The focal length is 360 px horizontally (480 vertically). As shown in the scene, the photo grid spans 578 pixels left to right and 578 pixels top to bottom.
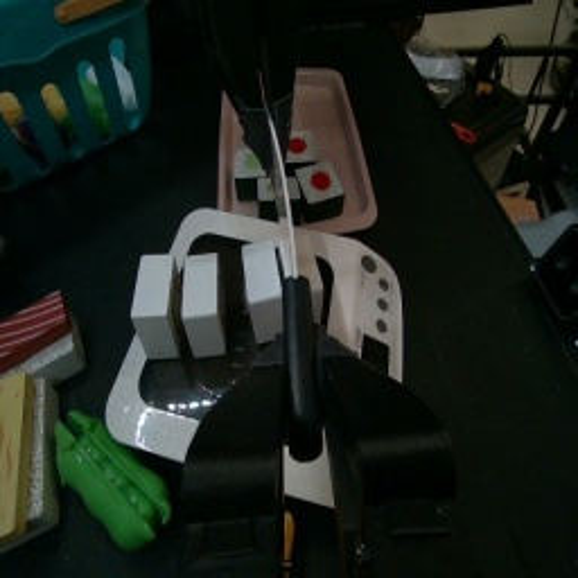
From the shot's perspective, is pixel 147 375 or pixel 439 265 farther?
pixel 439 265

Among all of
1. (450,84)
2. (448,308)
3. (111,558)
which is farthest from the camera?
(450,84)

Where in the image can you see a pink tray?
(328,102)

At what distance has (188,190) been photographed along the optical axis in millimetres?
319

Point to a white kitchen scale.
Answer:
(373,294)

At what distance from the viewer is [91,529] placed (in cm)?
19.6

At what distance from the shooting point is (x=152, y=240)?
0.292 metres

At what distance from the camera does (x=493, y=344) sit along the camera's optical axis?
0.255 metres

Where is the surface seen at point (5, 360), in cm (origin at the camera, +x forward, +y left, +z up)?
(21.1, 17.1, -3.1)

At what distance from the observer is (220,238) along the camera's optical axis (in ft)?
0.849

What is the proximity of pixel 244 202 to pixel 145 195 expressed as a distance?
91mm

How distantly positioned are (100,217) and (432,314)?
28.0cm

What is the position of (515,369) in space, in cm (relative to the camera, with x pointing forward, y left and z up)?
(24.6, -15.8, -4.1)

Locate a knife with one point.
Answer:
(283, 249)

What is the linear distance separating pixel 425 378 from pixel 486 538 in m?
0.077

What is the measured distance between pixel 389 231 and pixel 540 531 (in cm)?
18.5

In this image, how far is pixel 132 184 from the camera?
323 millimetres

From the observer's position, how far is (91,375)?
0.236 m

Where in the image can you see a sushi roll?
(215, 294)

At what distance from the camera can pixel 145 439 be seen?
0.193m

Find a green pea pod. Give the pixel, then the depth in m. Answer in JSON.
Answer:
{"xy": [100, 470], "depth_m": 0.184}

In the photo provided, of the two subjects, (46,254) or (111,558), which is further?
(46,254)
